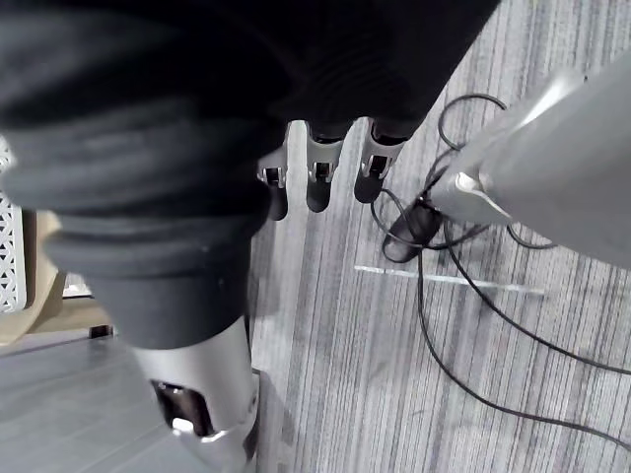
Of the spot at <312, 173> and the spot at <529, 361>, is the latter farther from the camera?
[A] No
[B] Yes
B
Give me the difference in range between the spot at <463, 172> and the spot at <171, 36>, the first being farther.
[A] 41.7 cm
[B] 84.9 cm
[C] 20.5 cm
[D] 10.0 cm
C
Which of the spot at <313, 95> and the spot at <341, 206> is at the front, depth-wise?
[A] the spot at <313, 95>
[B] the spot at <341, 206>
A
Guess how far the spot at <406, 250> is from the lens.
[A] 5.6 cm
[B] 12.1 cm
[C] 57.9 cm
[D] 26.5 cm
C
How far apart, point to point, are the spot at <312, 173> and the spot at <341, 206>?
[A] 48.1 cm
[B] 71.1 cm
[C] 105.1 cm
A
